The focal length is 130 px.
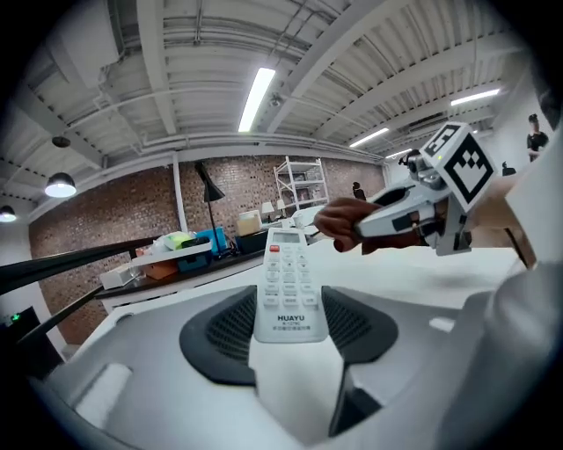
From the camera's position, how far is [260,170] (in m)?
2.976

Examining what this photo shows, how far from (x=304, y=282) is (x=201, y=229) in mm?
2819

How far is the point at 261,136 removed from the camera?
2.600m

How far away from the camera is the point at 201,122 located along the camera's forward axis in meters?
1.976

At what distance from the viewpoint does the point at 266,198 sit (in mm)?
3021

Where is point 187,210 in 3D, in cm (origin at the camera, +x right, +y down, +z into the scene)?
(-188.5, -23.4, 226.8)

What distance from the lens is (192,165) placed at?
7.573 feet

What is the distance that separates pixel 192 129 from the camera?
6.743 ft

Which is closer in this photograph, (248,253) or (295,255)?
(295,255)

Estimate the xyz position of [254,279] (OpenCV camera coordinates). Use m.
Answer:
(-0.077, 0.151, 0.328)

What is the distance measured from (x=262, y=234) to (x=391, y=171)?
22.315 feet

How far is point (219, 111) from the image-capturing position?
186.6 centimetres

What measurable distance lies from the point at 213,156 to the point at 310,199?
250.3 cm

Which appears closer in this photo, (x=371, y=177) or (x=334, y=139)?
(x=334, y=139)

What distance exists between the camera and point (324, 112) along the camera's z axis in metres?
2.483

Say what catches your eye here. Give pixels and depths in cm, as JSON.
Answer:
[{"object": "remote", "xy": [286, 282], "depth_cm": 9.9}]

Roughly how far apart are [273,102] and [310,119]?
1580 mm

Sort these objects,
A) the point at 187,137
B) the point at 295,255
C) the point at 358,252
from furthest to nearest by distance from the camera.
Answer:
the point at 187,137 > the point at 358,252 > the point at 295,255
